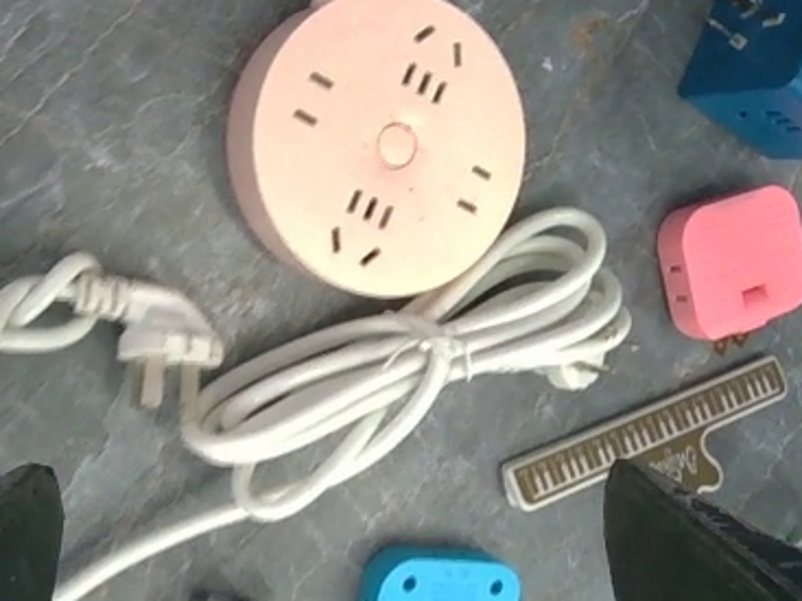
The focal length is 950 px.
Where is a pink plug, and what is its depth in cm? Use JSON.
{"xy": [733, 248], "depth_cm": 39.3}
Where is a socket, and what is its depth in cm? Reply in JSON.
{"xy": [374, 110], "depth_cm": 30.7}
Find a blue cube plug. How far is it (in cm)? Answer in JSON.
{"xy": [438, 593], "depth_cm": 36.7}
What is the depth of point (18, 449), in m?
0.309
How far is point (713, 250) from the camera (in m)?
0.389
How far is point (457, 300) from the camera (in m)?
0.343
